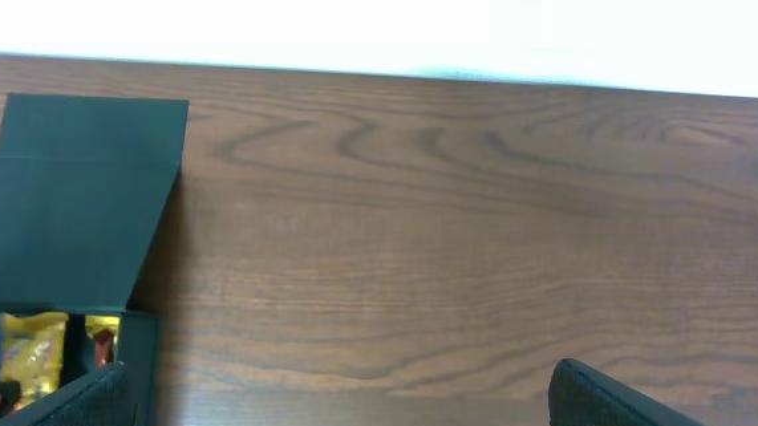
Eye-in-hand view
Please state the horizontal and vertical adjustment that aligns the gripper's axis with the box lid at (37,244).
left: 26.9 cm, down: 9.4 cm
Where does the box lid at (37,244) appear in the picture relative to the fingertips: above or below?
above
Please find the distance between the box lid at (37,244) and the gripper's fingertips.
39.4 cm
